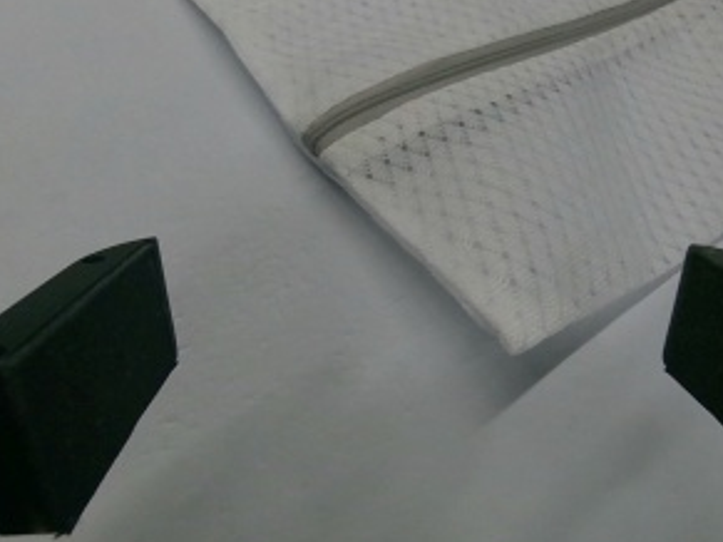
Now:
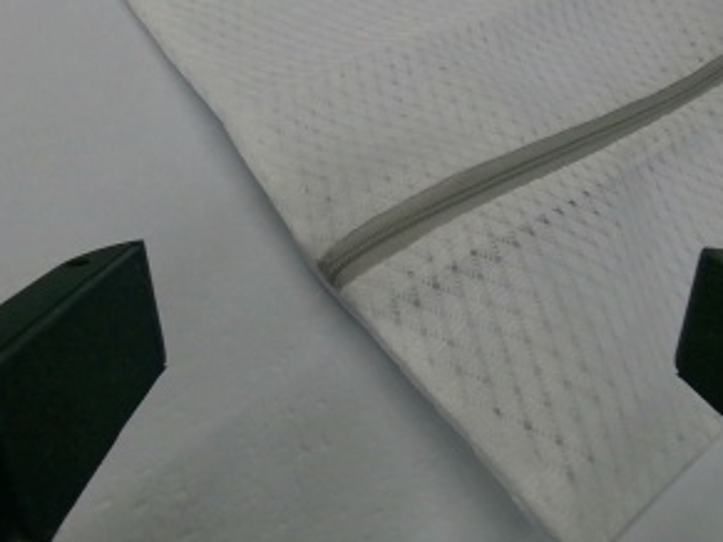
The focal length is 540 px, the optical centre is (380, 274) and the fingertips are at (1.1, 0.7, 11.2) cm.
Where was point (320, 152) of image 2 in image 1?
[308, 51]
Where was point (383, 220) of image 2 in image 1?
[360, 97]
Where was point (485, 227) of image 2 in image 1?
[452, 101]
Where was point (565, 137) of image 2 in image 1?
[534, 36]
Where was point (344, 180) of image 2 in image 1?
[326, 70]
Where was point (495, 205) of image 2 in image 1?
[463, 85]
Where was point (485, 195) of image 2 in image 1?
[454, 78]
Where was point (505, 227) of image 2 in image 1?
[471, 101]
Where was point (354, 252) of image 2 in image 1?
[331, 122]
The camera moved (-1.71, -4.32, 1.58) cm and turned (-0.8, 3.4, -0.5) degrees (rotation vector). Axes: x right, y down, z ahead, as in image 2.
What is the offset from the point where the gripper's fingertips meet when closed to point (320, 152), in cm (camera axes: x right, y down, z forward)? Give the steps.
Same point in image 1: (308, 51)
Lens distortion: small
With the camera's turn undone = (308, 51) rotated by (0.8, -3.4, 0.5) degrees = (277, 39)
Disparity in y = 39 − 152 = -113 px
Pixels from centre = 39 − 274 = -235 px
Depth = (focal length × move down − pixels from centre × move ahead) ÷ disparity = (540 × (-4.32) − (-235) × 1.58) ÷ (-113) = (-2332.8 − (-371.3)) ÷ (-113) = -1961.5 ÷ (-113) = 17.4 cm
Right of the camera = (x − centre x) × depth ÷ focal length = (320 − 380) × 17.4 ÷ 540 = -1.9 cm
Down from the camera = (y − centre y) × depth ÷ focal length = (152 − 274) × 17.4 ÷ 540 = -3.9 cm
Offset = (right, down, depth) − fingertips = (-1.9, -3.9, 17.4) − (1.1, 0.7, 11.2) = (-3.0, -4.6, 6.2) cm
Is that point where the fingertips would close? no
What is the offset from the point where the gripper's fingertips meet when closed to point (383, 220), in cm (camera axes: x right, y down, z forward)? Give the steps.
Same point in image 1: (360, 97)
Lens distortion: small
With the camera's turn undone = (360, 97) rotated by (0.8, -3.4, 0.5) degrees = (329, 88)
Disparity in y = 88 − 220 = -132 px
Pixels from centre = 88 − 274 = -186 px
Depth = (focal length × move down − pixels from centre × move ahead) ÷ disparity = (540 × (-4.32) − (-186) × 1.58) ÷ (-132) = (-2332.8 − (-293.88)) ÷ (-132) = -2038.92 ÷ (-132) = 15.4 cm
Right of the camera = (x − centre x) × depth ÷ focal length = (383 − 380) × 15.4 ÷ 540 = 0.1 cm
Down from the camera = (y − centre y) × depth ÷ focal length = (220 − 274) × 15.4 ÷ 540 = -1.5 cm
Offset = (right, down, depth) − fingertips = (0.1, -1.5, 15.4) − (1.1, 0.7, 11.2) = (-1.0, -2.2, 4.2) cm
Is that point where the fingertips would close? no
